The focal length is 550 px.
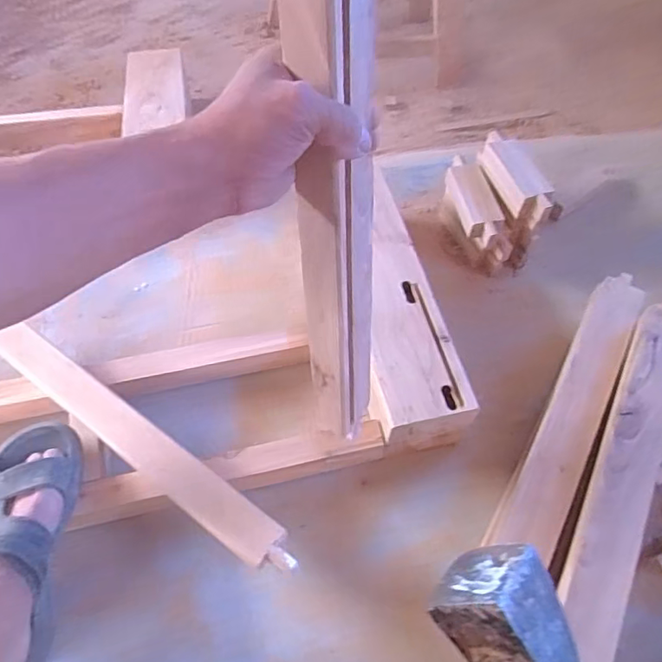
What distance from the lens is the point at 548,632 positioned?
0.232 m

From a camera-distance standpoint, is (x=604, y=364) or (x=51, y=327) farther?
(x=51, y=327)

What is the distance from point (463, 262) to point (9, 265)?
2.593 ft

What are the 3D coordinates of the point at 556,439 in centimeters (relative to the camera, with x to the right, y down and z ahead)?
(27.5, 13.2, 67.0)

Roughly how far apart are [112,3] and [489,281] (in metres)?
1.451

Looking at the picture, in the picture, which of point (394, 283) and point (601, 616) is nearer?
point (601, 616)

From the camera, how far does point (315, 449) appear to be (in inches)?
27.69

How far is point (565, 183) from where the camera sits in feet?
3.403

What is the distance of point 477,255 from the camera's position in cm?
91.2

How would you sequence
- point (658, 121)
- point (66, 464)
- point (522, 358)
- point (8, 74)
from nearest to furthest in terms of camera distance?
point (66, 464) < point (522, 358) < point (658, 121) < point (8, 74)

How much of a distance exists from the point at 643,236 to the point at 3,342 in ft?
3.353

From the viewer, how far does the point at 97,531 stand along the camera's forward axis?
69.4cm

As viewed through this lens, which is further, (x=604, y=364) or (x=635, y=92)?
(x=635, y=92)

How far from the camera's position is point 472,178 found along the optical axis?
0.910m

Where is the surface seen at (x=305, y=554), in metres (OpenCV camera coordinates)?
(-0.032, 0.282, 0.692)

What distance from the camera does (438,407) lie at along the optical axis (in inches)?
26.83

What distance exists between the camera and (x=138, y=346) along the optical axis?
2.790ft

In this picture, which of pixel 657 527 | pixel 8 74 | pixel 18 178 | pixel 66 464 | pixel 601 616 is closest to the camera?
pixel 18 178

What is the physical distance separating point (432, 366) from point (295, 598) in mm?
332

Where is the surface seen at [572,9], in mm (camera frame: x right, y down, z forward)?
(710, -947, 1619)

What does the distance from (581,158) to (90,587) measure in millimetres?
1125

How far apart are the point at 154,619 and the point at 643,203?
40.08 inches

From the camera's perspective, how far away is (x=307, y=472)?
0.732 m
